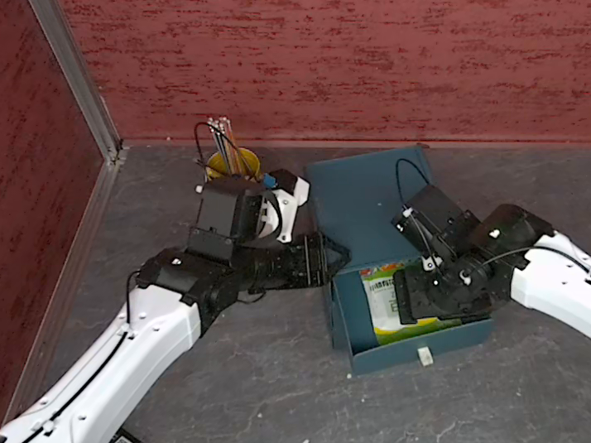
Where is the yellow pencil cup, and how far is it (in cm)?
(242, 161), 107.9 cm
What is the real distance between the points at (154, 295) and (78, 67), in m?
0.72
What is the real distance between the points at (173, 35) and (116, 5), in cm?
10.2
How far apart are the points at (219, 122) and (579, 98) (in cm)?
69.3
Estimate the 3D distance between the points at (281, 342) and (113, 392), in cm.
50.1
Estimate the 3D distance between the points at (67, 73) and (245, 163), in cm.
36.6
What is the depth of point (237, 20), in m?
1.04
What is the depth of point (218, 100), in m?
1.19
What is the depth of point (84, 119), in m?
1.18
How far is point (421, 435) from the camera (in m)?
0.87
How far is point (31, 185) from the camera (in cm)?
98.6
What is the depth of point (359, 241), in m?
0.82
